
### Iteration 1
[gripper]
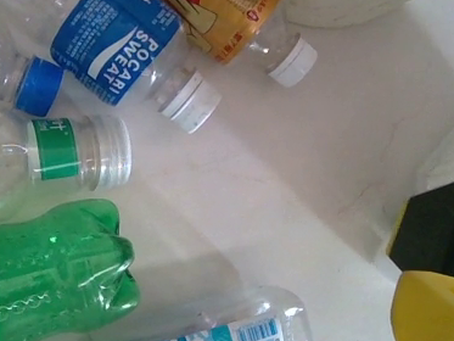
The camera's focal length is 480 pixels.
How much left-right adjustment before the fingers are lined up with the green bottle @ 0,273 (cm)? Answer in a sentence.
It's 7.9 cm left.
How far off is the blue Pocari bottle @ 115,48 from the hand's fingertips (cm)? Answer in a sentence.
It's 16.4 cm.

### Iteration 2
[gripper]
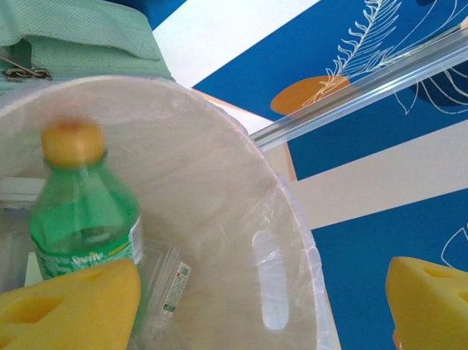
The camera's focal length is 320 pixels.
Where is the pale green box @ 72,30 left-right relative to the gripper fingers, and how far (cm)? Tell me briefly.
Probably 14.2 cm left.
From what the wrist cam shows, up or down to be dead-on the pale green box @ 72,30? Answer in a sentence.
Head up to aim at the pale green box @ 72,30.
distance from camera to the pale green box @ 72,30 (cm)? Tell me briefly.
23.6 cm from the camera.
